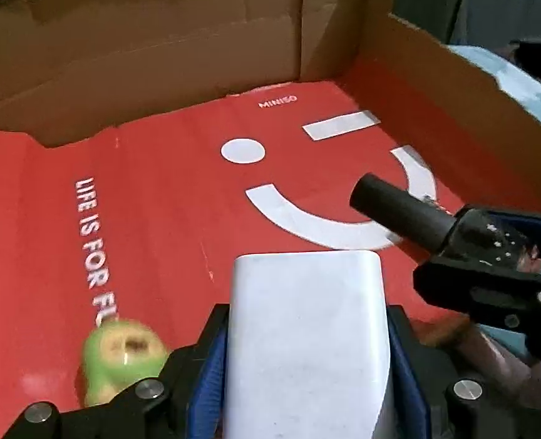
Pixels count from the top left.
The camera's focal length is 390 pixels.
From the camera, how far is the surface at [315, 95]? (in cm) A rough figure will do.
That's 33 cm.

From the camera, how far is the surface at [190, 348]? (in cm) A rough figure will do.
That's 10 cm.

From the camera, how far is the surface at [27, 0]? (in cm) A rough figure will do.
That's 20 cm.

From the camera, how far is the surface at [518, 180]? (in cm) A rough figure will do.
That's 23 cm.

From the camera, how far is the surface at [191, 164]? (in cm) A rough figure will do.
That's 27 cm.

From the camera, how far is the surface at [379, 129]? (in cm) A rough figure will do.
That's 30 cm.

